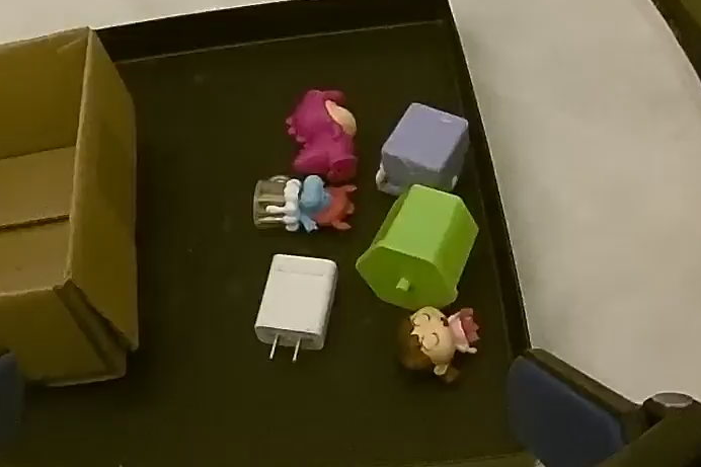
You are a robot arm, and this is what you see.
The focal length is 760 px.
the way the black tray at (203, 415) has to move sideways to be horizontally centred in the shot: right.
The side of the image the white charger plug must move toward to reach the purple cube at (427, 147) is the right.
Measured against the black tray at (203, 415), the green house-shaped block at (420, 258) falls to the right in the image.
In this shot, the vertical image direction of the purple cube at (427, 147) with respect to the black tray at (203, 415) is up.
The vertical direction in the picture that takes the white charger plug to the purple cube at (427, 147) is up.
Vertical direction in the photo, the black tray at (203, 415) to the green house-shaped block at (420, 258): up.
